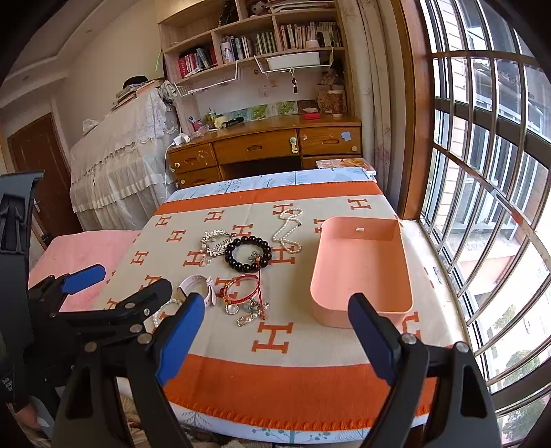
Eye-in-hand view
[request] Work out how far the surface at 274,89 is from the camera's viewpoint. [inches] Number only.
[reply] 50.8
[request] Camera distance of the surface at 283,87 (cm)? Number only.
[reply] 127.1
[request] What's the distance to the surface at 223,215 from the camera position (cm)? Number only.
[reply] 50.3
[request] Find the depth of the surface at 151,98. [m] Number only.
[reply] 1.038
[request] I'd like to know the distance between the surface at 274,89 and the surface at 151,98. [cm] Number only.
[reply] 91.2
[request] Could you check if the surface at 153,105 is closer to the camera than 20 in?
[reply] No
